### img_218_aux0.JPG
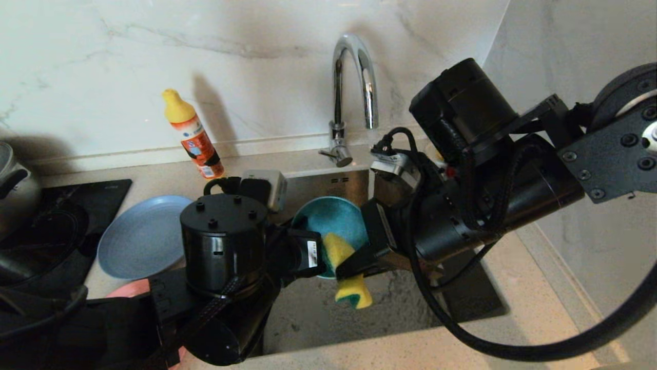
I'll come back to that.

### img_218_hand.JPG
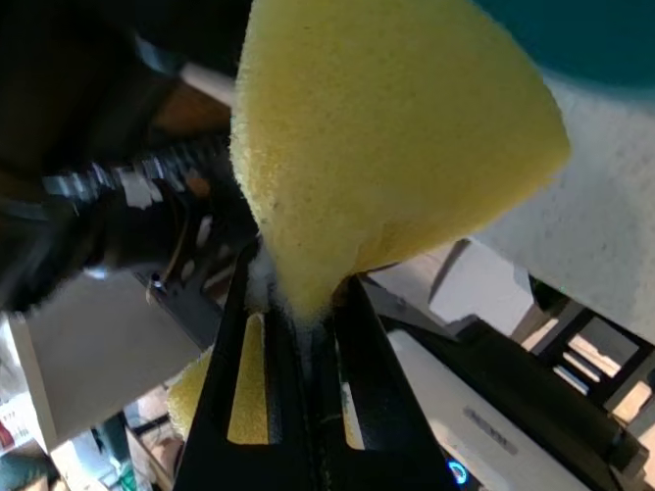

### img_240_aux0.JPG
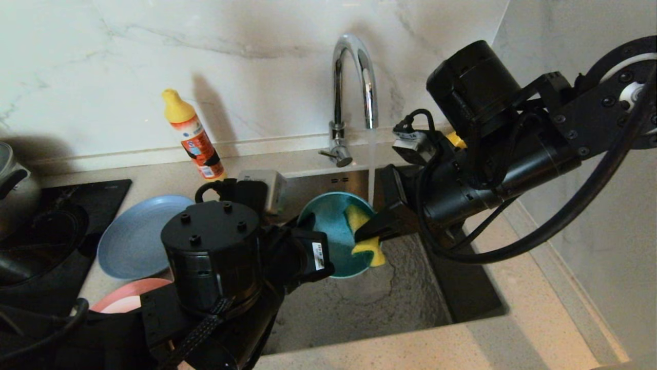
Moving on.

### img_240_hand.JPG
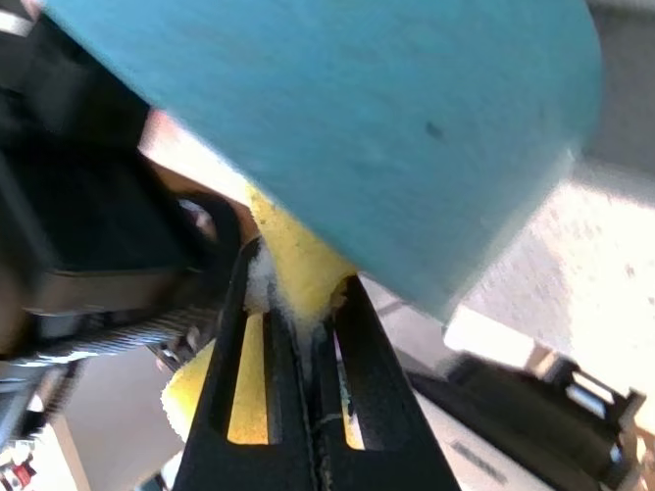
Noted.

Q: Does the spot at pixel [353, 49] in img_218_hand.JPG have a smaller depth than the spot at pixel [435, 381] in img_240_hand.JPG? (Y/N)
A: Y
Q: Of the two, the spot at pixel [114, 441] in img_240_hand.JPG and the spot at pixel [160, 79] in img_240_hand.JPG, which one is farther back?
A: the spot at pixel [114, 441] in img_240_hand.JPG
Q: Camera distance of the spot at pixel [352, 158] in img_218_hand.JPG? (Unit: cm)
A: 11.2 centimetres
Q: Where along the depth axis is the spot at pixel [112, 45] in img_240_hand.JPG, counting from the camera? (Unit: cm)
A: 7.7 centimetres
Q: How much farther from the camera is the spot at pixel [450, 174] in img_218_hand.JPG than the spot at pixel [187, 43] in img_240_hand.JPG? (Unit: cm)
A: 4.1 centimetres
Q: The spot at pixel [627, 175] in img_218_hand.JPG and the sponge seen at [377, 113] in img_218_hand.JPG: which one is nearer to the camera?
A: the sponge seen at [377, 113] in img_218_hand.JPG
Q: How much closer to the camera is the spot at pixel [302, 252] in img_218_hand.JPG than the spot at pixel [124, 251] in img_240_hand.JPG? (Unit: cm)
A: 3.5 centimetres
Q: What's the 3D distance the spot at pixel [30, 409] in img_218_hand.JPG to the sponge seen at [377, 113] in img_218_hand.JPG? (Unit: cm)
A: 150.6 centimetres
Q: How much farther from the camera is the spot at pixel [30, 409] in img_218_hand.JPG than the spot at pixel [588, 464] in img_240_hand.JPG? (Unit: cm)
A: 88.6 centimetres
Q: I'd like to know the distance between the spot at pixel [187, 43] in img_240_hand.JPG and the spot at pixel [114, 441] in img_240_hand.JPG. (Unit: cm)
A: 165.1 centimetres
